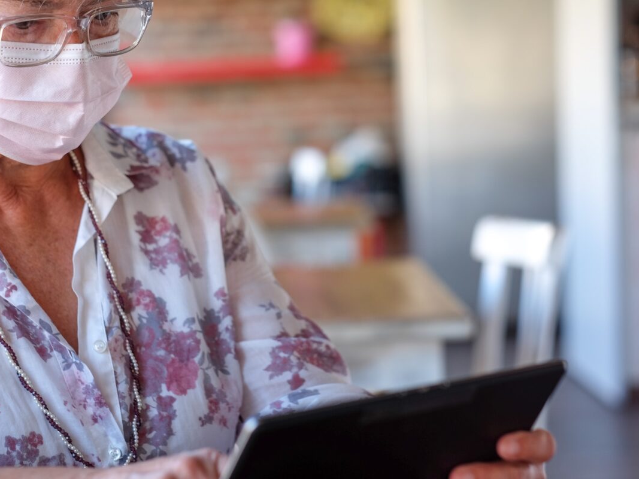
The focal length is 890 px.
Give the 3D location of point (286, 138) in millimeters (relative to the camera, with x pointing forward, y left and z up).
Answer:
(5318, 198, 610)

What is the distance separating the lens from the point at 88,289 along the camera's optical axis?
1.01 meters

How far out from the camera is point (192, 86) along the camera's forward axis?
5.29 meters

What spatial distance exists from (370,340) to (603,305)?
189 cm

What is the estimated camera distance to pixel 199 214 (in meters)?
1.13

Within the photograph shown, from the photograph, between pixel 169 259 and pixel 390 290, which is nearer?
pixel 169 259

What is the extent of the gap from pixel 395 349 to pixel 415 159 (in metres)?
2.58

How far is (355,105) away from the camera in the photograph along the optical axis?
5.32 metres

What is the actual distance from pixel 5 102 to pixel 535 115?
3.73m

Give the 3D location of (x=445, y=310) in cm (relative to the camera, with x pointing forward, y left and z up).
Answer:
(185, -26, -15)

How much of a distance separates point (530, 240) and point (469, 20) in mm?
2510

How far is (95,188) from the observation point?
3.54ft

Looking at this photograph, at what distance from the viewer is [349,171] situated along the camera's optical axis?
5.03 metres

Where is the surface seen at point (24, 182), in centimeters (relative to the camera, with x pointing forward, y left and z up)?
(104, 35, 7)

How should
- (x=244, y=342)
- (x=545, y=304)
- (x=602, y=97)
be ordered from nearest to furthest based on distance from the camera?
1. (x=244, y=342)
2. (x=545, y=304)
3. (x=602, y=97)

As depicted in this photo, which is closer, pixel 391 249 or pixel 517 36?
pixel 517 36

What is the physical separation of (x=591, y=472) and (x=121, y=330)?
2.15m

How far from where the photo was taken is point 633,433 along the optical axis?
3052 millimetres

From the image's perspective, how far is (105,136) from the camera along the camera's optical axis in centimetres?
115

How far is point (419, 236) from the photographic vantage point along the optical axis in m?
4.54

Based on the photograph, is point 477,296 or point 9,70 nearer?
point 9,70

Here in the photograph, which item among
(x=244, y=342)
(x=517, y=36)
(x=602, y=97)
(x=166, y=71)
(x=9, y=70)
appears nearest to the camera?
(x=9, y=70)

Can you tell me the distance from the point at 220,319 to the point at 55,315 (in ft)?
0.66
